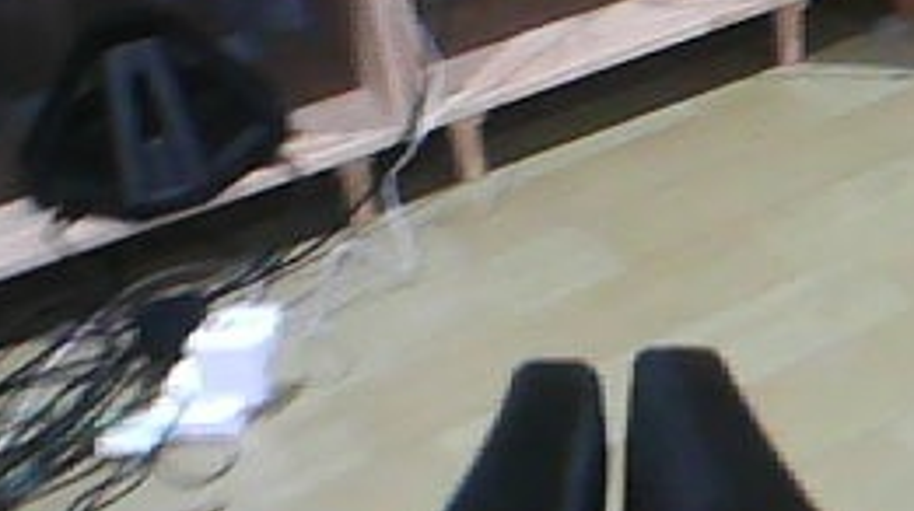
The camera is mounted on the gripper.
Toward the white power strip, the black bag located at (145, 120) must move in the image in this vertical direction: down.
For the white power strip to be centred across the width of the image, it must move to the right.
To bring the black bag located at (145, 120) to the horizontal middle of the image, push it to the right.
